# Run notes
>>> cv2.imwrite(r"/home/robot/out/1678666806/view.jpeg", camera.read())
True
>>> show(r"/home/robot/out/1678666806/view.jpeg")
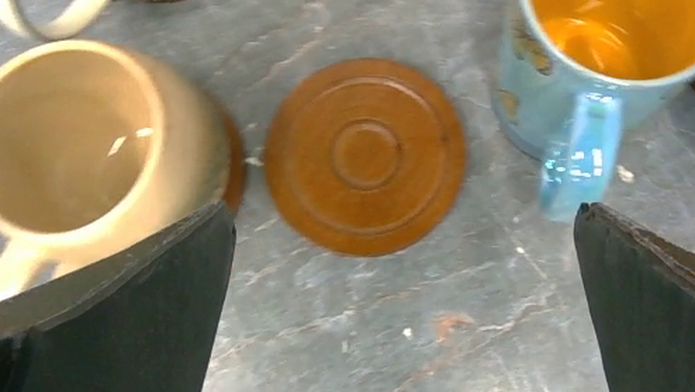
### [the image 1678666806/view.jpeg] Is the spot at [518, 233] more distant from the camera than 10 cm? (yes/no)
yes

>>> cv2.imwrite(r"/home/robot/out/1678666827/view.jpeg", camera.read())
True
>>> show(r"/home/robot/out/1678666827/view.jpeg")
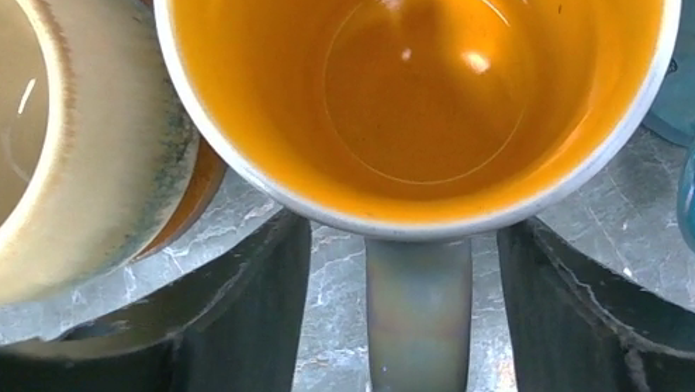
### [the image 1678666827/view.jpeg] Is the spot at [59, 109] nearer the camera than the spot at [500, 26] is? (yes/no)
yes

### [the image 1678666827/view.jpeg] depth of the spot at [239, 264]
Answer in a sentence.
I'd say 10.4 cm.

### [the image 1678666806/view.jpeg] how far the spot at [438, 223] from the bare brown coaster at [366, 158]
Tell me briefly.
About 5.2 cm.

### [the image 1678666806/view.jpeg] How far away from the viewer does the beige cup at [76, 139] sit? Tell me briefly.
Estimated at 31.5 cm.

